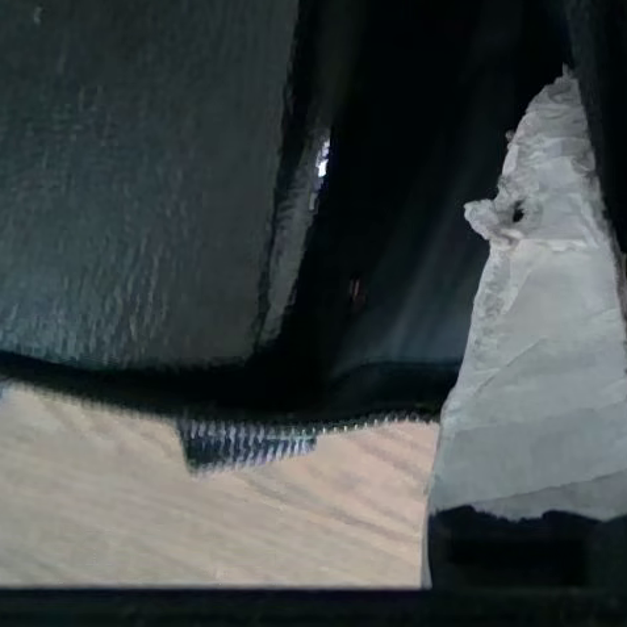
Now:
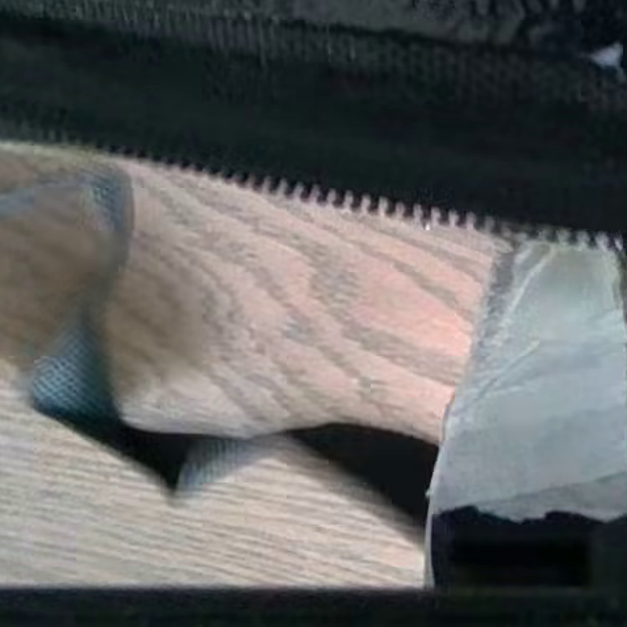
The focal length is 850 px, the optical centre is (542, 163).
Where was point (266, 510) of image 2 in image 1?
[71, 491]
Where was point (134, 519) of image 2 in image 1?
out of view
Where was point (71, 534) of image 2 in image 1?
out of view
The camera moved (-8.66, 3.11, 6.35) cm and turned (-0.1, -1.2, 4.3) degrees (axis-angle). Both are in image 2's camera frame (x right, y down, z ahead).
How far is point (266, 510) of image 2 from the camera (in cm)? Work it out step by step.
Same point in image 1: (71, 491)
Lens distortion: small
Corrected for the turn = (71, 491) rotated by (0.1, 1.2, -4.3) degrees = (120, 519)
Parallax in x = 120 − 266 = -146 px
Pixels from centre = 120 − 542 = -422 px
Depth = (focal length × move right − pixels from centre × move ahead) ÷ parallax = (850 × (-8.66) − (-422) × 6.35) ÷ (-146) = (-7361 − (-2679.7)) ÷ (-146) = -4681.3 ÷ (-146) = 32.1 cm
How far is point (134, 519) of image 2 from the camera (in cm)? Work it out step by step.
Same point in image 1: out of view, so can't triangulate
Depth by eye ≈ 31.8 cm
